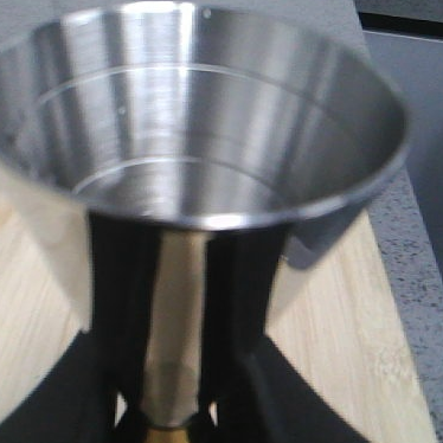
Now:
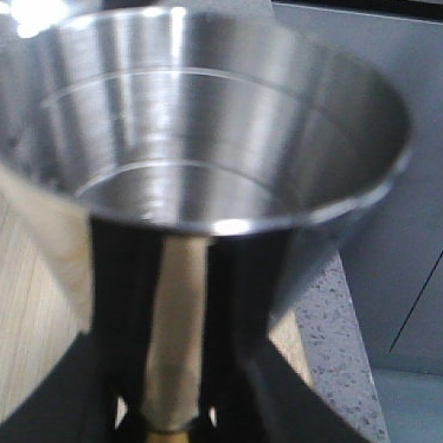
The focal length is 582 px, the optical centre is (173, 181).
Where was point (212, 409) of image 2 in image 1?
on the gripper
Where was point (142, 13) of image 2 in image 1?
moved
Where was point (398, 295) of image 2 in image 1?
out of view
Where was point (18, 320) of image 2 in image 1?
hidden
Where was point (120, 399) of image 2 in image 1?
on the gripper
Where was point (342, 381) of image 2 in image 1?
out of view
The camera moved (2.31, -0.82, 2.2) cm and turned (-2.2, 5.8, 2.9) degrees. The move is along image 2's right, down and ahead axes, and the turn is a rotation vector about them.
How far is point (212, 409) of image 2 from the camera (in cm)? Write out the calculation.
Same point in image 1: it moves with the camera, so can't triangulate
Depth by eye ≈ 7.7 cm
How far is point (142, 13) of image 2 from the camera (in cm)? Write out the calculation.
Same point in image 1: it moved, so can't triangulate
Depth by eye ≈ 10.6 cm
